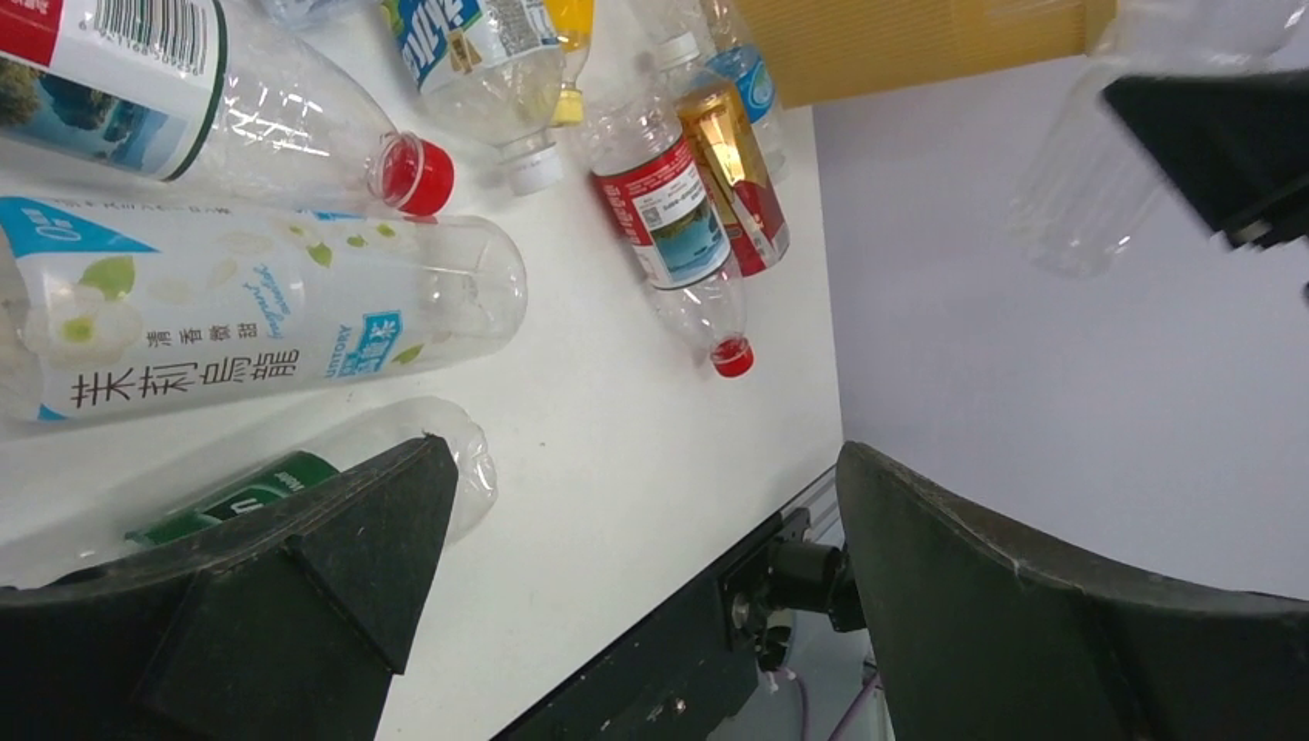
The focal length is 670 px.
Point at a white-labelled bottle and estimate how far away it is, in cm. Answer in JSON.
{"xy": [638, 150], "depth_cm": 40.8}
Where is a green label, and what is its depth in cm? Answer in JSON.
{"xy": [301, 470], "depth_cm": 23.3}
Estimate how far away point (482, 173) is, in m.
0.364
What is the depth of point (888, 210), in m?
0.820
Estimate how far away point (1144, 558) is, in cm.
74.6
